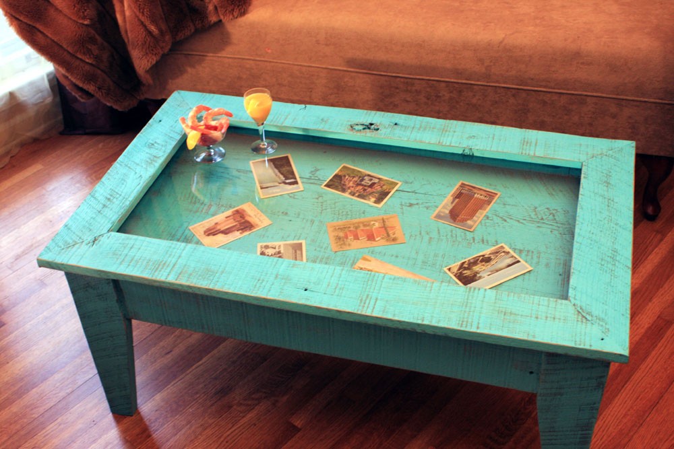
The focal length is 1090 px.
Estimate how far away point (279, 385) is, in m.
2.048
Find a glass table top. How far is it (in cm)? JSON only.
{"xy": [415, 202], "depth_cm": 193.6}
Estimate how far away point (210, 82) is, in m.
2.618
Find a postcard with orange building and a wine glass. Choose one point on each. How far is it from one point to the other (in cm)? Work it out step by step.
Postcard with orange building: at (230, 225), depth ≈ 189.3 cm
Wine glass: at (259, 116), depth ≈ 204.3 cm
Difference across the image ≈ 20.9 cm
Depth difference = 204.3 - 189.3 = 15.0 cm
Distance = √(difference across the image² + depth difference²) = √(20.9² + 15.0²) = 25.7 cm
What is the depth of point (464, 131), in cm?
205.4
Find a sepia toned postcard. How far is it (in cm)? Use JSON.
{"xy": [488, 268], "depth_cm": 178.6}
